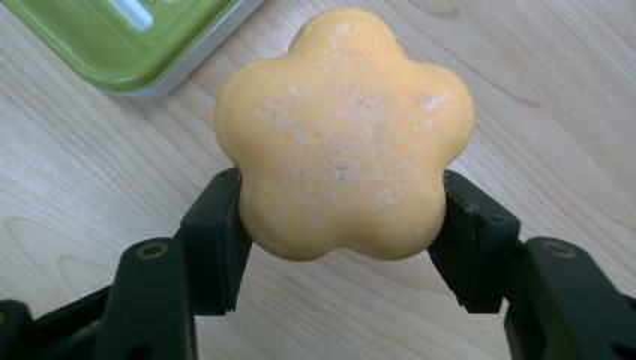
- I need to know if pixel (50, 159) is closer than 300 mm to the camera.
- yes
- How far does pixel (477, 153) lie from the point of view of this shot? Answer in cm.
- 16.1 cm
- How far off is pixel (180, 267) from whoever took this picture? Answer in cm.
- 6.1 cm
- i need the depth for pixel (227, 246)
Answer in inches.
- 2.7 in
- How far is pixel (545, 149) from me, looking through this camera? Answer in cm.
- 16.3 cm
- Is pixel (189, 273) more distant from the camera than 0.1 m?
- no
